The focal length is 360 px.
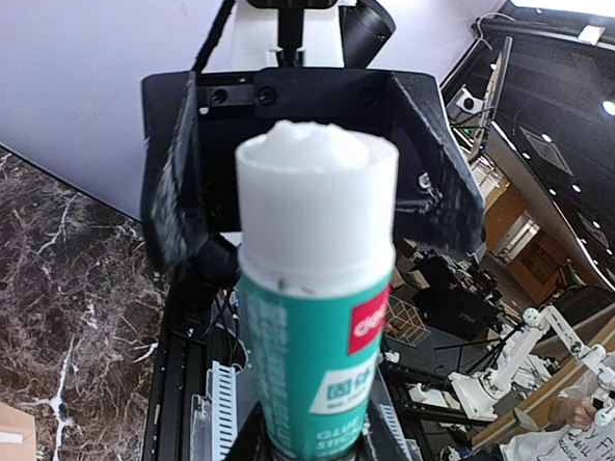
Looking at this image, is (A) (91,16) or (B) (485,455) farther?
(B) (485,455)

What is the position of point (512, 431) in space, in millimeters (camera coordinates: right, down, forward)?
(938, 922, 1268)

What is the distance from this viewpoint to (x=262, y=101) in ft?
0.454

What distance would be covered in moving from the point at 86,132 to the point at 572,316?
2.873 metres

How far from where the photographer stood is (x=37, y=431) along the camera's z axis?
0.847 ft

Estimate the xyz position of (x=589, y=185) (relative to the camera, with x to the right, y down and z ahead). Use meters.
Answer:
(3.997, -0.624, 3.931)

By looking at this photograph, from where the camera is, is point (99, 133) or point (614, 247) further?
point (614, 247)

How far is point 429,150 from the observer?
9.7 cm

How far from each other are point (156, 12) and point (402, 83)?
60.8 cm

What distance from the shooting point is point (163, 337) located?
48.6cm

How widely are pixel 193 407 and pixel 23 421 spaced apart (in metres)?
0.224

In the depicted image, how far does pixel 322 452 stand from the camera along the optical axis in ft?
0.209

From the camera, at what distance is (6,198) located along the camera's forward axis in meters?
0.447

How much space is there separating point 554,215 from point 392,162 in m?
6.497

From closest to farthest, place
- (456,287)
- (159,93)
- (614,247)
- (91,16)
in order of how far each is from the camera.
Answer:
(159,93)
(91,16)
(456,287)
(614,247)

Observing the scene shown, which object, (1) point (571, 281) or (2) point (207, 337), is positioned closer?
(2) point (207, 337)

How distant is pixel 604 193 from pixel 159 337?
17.546 feet

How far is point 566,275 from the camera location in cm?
232.4

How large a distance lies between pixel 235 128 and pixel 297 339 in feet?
0.393

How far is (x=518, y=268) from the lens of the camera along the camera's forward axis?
199.45 inches

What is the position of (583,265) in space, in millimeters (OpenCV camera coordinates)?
(4749, 615, 4857)

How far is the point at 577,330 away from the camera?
6.238 ft

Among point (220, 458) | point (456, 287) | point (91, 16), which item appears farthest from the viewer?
point (456, 287)
